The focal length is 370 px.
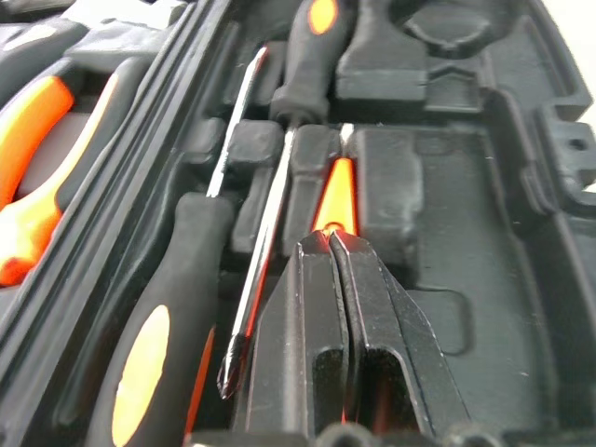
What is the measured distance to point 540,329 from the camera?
10.1 centimetres

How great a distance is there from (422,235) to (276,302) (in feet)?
0.185

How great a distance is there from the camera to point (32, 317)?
0.298ft

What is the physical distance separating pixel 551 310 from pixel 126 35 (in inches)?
8.00

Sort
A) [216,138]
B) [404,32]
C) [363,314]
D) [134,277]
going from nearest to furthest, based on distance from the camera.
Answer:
[363,314] → [134,277] → [216,138] → [404,32]

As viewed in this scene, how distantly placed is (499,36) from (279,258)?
13.3cm

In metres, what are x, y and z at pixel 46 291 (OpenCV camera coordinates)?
(-0.065, 0.017, 0.094)

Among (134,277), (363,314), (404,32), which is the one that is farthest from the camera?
(404,32)

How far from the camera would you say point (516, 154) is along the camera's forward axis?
119 millimetres

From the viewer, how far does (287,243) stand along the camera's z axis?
107 mm

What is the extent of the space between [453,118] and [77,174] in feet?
0.447

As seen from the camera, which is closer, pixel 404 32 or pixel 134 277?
pixel 134 277

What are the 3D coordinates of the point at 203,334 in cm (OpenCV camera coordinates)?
(-2.4, 2.8, 9.4)

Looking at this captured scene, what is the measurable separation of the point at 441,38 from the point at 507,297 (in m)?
0.115

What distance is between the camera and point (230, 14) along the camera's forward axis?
17.3 cm

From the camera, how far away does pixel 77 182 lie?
118mm

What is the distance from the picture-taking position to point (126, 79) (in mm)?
146

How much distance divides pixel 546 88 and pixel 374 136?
64 mm

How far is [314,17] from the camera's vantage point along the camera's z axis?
160 mm

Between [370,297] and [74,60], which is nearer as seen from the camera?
[370,297]

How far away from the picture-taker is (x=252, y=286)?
100 mm

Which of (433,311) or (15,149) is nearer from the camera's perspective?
(433,311)

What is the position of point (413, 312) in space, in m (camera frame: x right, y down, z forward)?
(0.027, 0.021, 0.086)
